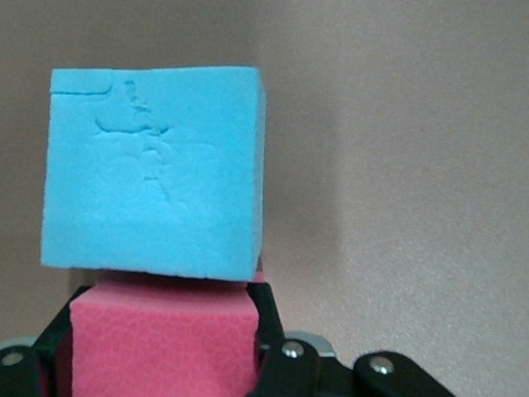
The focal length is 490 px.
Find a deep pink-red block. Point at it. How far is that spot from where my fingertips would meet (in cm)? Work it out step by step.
Where the fingertips would meet: at (172, 305), depth ≈ 16.4 cm
Deep pink-red block: at (164, 347), depth ≈ 12.6 cm
Ahead = object depth - fingertip depth = 12.6 - 16.4 = -3.8 cm
Right of the fingertips ≈ 0.0 cm
Down from the fingertips ≈ -0.3 cm
Total distance = √(ahead² + right² + down²) = √((-3.8)² + 0.0² + (-0.3)²) = 3.8 cm
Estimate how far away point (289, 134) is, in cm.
18.8
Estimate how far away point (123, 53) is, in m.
0.203
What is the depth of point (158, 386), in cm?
12.5
